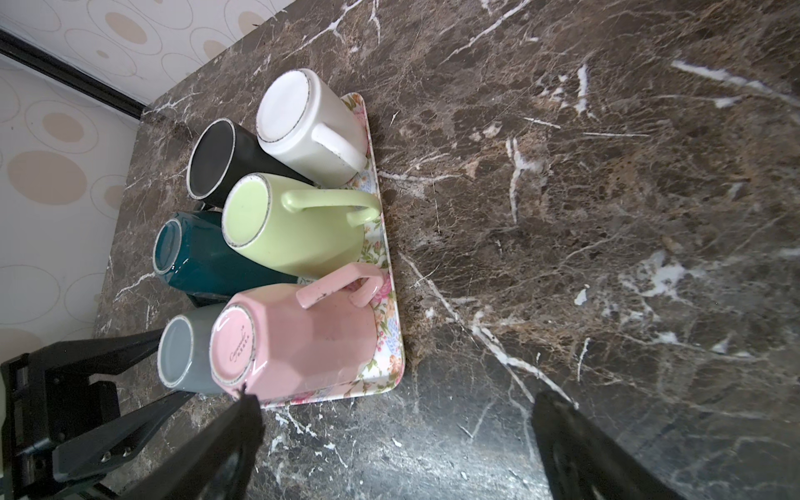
| the pink mug @ column 293, row 336 axial distance ahead of gripper (m) | 0.076 |
| lateral gap from the gripper to the pink mug @ column 293, row 336 (m) | 0.070 left |
| the green mug @ column 293, row 226 lateral side vs the fingertips | left |
| the floral tray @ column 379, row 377 horizontal side vs hand | left |
| jaw tips to the floral tray forward along the approach axis (m) | 0.111 |
